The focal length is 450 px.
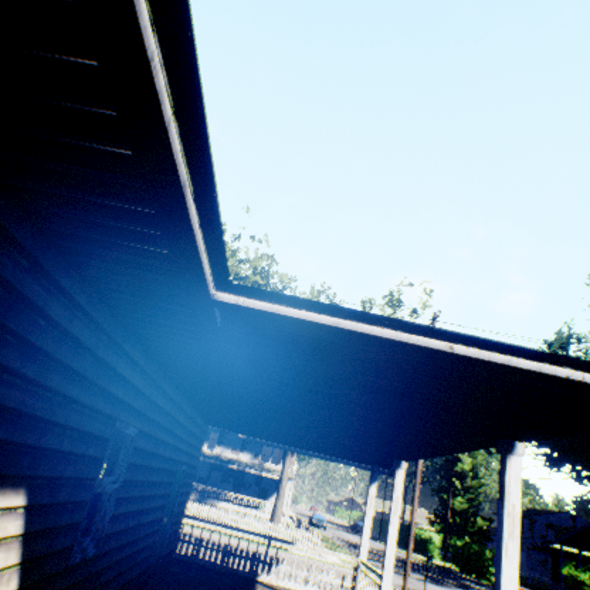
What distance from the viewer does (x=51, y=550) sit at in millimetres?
4196

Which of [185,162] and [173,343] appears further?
[173,343]

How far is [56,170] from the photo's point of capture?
234 centimetres

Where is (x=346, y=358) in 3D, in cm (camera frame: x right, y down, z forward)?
(47, 60, 423)

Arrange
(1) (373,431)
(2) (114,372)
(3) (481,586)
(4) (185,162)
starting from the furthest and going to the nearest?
1. (3) (481,586)
2. (1) (373,431)
3. (2) (114,372)
4. (4) (185,162)

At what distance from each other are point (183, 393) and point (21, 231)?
239 inches

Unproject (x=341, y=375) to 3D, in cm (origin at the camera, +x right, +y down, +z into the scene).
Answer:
(48, 86, 482)

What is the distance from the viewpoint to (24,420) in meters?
3.29

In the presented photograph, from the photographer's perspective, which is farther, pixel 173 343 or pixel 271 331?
pixel 173 343

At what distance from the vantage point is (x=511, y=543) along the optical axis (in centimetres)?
546

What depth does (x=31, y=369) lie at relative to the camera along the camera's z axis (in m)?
3.25

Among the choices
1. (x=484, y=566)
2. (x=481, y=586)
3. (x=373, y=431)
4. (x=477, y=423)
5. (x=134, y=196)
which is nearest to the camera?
(x=134, y=196)

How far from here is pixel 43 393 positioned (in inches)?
137

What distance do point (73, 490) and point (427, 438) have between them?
513cm

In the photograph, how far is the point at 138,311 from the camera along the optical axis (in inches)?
168

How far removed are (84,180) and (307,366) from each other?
3.05 m

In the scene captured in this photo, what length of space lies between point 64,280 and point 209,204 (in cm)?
186

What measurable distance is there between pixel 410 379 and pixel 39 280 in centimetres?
333

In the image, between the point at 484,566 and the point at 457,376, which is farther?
the point at 484,566

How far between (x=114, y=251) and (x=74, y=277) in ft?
2.45

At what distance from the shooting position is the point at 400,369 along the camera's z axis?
165 inches

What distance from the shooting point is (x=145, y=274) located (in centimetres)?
339

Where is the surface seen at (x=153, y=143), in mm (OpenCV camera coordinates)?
(-560, -590, 1782)
